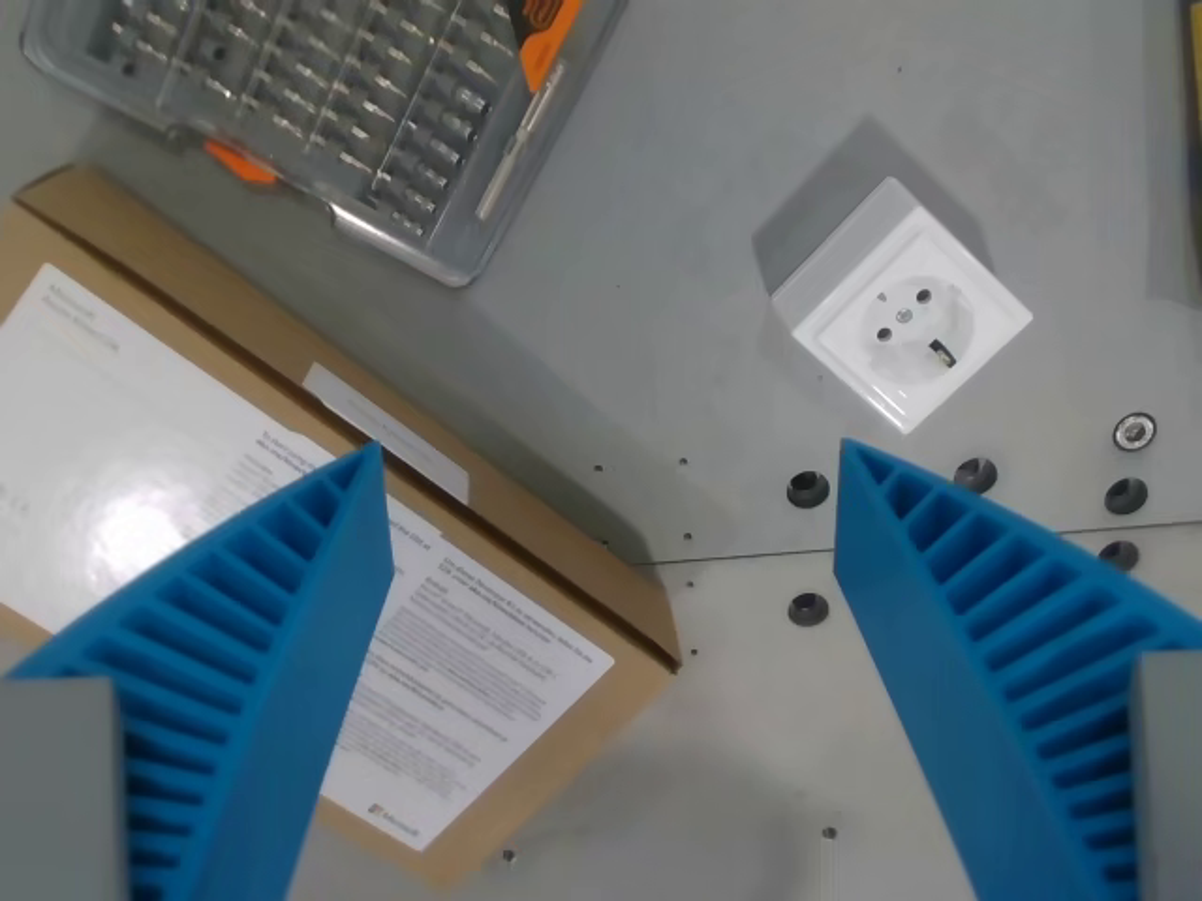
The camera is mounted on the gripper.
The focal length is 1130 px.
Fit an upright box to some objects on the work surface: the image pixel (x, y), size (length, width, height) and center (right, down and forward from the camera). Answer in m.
white power socket: [891, 303]; [0.064, 0.060, 0.048]; [0.108, -0.056, 0.424] m

